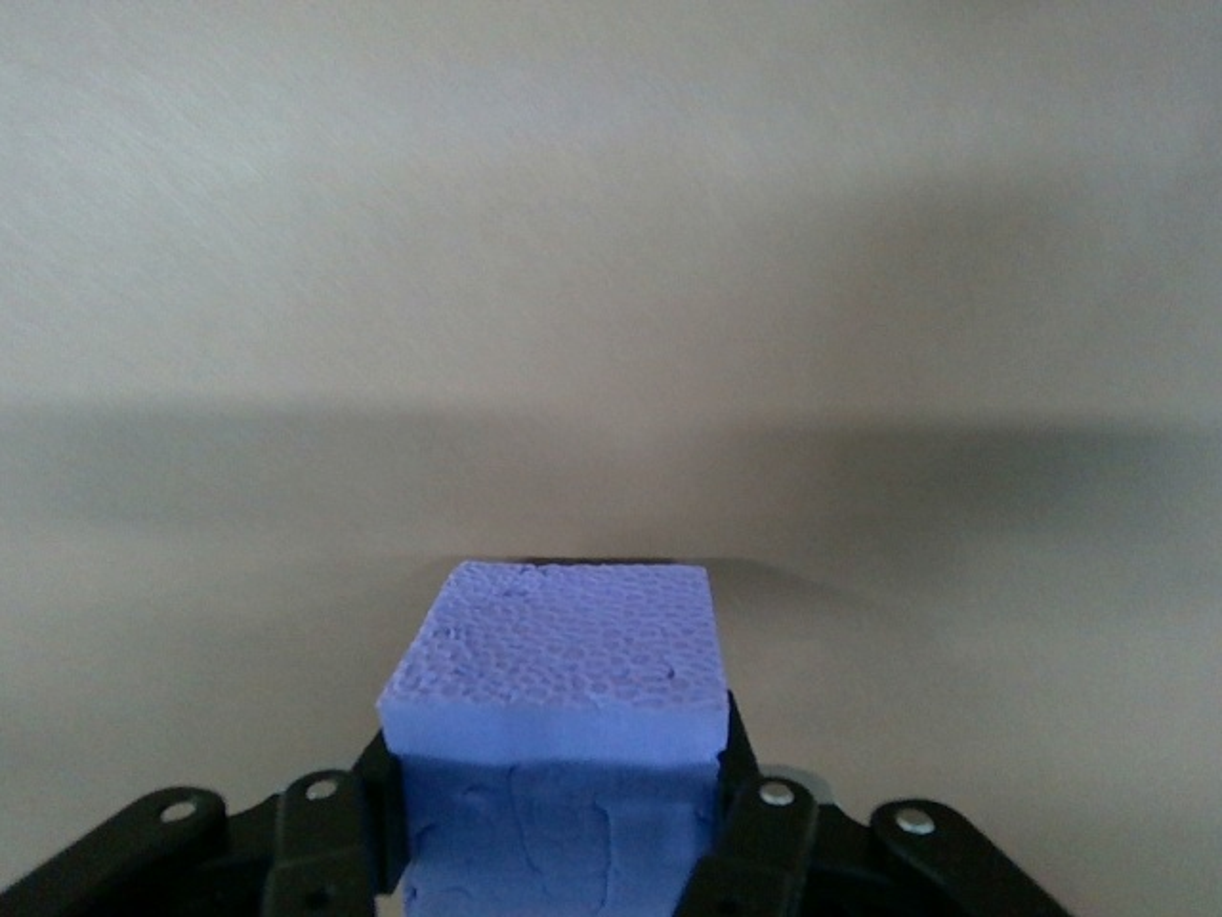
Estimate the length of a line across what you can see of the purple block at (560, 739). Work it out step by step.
Actual size ≈ 5.4 cm
Edges: (386, 739), (724, 739)
Size in the image = 724 - 386 = 338 px
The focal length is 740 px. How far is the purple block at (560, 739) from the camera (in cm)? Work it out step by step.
Distance from the camera = focal length × actual size / size in the image = 740 × 5.4 / 338 = 11.8 cm
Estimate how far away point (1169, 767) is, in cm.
20.3
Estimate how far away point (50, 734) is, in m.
0.198
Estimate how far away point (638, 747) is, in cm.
11.8
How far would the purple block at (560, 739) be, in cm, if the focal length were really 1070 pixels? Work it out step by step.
Distance from the camera = focal length × actual size / size in the image = 1070 × 5.4 / 338 = 17.1 cm
